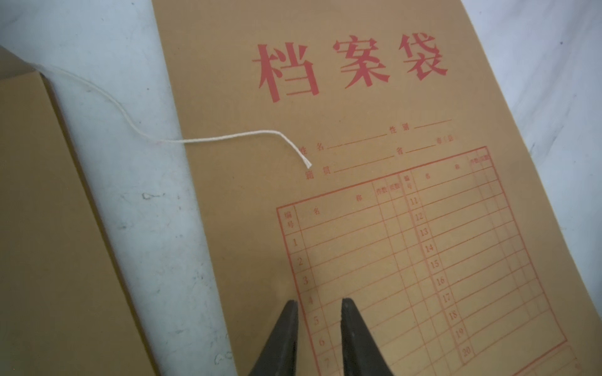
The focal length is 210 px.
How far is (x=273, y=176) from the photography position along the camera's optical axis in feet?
0.390

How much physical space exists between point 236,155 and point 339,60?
93mm

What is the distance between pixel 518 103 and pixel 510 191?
77 millimetres

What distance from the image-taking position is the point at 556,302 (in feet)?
0.487

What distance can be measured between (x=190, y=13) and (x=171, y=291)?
145 mm

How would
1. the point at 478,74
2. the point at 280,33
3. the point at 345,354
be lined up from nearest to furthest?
the point at 345,354
the point at 280,33
the point at 478,74

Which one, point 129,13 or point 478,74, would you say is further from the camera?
point 478,74

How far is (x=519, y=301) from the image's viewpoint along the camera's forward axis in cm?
14.1

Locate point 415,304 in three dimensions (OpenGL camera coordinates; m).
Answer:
(0.061, -0.064, -0.125)

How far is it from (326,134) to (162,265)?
0.355 feet

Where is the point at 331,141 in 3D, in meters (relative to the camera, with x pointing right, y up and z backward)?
(0.013, 0.028, -0.131)

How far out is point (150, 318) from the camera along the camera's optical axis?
0.313 ft

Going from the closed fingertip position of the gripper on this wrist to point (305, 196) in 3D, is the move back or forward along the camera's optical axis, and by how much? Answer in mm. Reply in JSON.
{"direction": "forward", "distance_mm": 26}

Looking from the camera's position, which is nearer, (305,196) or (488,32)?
(305,196)

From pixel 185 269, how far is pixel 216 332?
3.2cm

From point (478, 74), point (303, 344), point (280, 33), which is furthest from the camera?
point (478, 74)

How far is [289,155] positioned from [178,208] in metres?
0.063

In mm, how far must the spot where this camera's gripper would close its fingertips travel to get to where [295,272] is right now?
21

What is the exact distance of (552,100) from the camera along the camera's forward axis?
0.619 feet

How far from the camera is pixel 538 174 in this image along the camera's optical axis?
0.167m

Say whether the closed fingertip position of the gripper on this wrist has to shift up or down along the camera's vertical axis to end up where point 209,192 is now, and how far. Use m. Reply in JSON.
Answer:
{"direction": "up", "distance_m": 0.049}

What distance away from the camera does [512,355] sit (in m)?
0.133

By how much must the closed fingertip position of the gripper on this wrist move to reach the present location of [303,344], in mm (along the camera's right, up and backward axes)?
(-4, -24, -12)

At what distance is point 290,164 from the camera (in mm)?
123

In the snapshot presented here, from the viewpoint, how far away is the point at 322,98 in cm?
13.5

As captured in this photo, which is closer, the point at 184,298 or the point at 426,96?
the point at 184,298

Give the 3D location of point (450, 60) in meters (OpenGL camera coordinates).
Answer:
(0.110, 0.095, -0.167)
